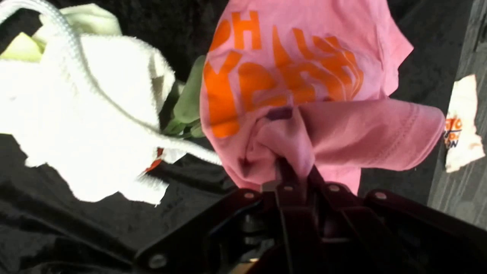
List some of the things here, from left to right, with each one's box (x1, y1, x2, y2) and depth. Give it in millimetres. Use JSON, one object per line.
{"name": "white rope", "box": [0, 0, 221, 165], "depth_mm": 272}
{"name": "white towel", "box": [0, 0, 221, 204], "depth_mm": 283}
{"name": "white towel", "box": [444, 75, 485, 173], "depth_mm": 1347}

